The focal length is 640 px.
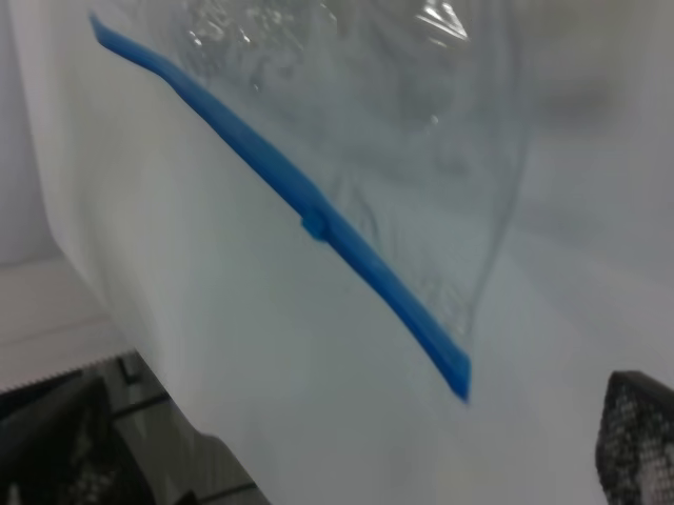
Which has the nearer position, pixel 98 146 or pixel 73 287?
pixel 98 146

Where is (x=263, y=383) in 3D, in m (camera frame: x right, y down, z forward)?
(-0.038, 0.065, 0.321)

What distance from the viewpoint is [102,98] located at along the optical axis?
44.1cm

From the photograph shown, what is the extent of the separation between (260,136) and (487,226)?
122mm

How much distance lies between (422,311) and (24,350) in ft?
4.71

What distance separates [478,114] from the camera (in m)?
0.18

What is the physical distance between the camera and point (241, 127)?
0.920ft

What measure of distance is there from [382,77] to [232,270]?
15.3cm

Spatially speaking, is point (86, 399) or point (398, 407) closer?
point (86, 399)

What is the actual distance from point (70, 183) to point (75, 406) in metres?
0.51

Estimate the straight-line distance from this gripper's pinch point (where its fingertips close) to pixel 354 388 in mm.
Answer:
138

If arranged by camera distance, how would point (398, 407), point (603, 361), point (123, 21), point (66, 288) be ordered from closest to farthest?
point (603, 361) → point (398, 407) → point (123, 21) → point (66, 288)

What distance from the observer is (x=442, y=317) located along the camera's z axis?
20.5 centimetres

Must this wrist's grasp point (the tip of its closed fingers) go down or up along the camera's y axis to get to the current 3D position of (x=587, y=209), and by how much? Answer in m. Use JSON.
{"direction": "up", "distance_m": 0.040}

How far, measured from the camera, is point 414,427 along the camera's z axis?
0.23 m

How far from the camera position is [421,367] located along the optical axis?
0.720ft

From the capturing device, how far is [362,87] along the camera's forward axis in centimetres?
21.1

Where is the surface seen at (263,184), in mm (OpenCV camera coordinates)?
(-33, -30, 278)

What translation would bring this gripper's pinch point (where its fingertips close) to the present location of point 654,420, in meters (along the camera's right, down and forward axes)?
(0.049, -0.002, -0.014)

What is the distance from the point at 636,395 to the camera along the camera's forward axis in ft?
0.37

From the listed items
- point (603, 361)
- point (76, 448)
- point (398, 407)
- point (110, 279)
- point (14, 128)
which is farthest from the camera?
point (14, 128)

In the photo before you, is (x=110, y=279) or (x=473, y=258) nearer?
(x=473, y=258)

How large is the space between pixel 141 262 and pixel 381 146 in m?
0.29

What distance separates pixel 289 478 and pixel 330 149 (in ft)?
0.57

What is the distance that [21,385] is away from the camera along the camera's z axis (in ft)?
4.87

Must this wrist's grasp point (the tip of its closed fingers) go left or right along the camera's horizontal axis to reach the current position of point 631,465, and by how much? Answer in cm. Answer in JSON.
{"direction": "right", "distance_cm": 4.9}

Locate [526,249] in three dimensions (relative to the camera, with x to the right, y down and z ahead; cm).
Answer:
(5.0, -0.1, 17.3)
